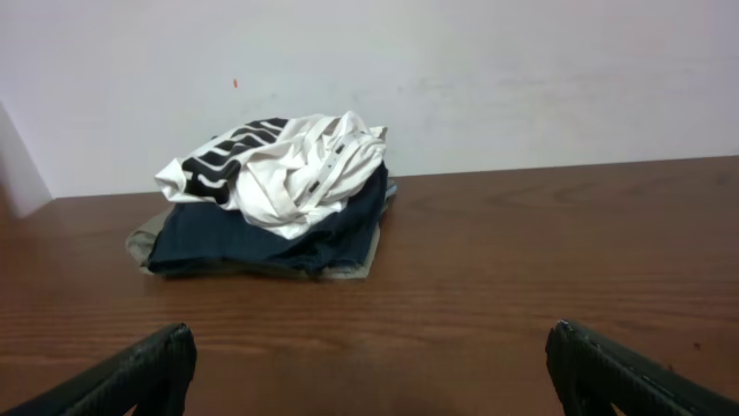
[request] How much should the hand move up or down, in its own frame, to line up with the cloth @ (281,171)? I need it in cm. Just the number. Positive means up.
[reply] -6.2
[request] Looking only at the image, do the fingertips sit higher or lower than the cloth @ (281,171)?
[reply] lower
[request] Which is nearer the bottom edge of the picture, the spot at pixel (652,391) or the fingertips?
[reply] the spot at pixel (652,391)
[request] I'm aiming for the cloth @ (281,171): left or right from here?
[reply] left
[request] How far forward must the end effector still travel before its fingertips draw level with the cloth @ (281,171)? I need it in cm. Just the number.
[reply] 28.7
